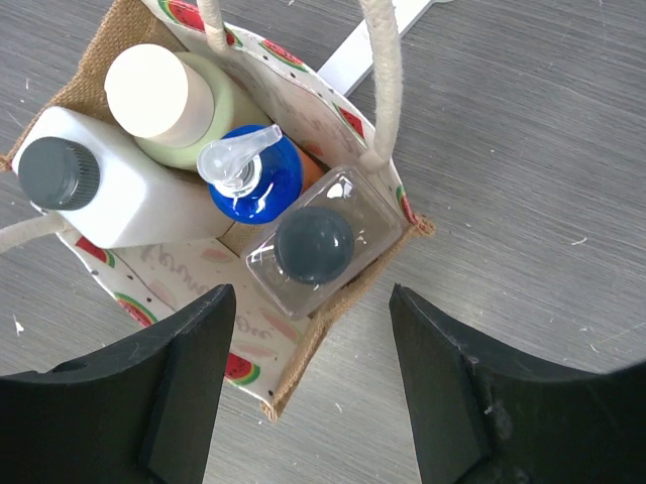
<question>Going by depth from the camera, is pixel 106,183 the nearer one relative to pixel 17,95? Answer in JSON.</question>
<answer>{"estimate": true}</answer>
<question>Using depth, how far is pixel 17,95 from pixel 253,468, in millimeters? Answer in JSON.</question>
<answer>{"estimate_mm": 435}</answer>
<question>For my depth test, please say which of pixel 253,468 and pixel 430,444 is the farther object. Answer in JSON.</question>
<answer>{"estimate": "pixel 253,468"}</answer>
